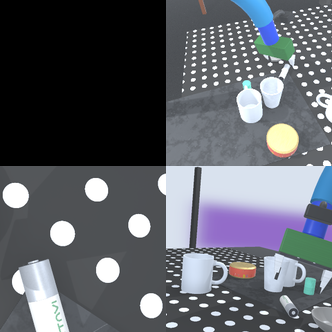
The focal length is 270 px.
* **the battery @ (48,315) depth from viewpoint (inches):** 6.7
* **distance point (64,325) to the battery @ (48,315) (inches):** 0.5
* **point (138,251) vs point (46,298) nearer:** point (46,298)
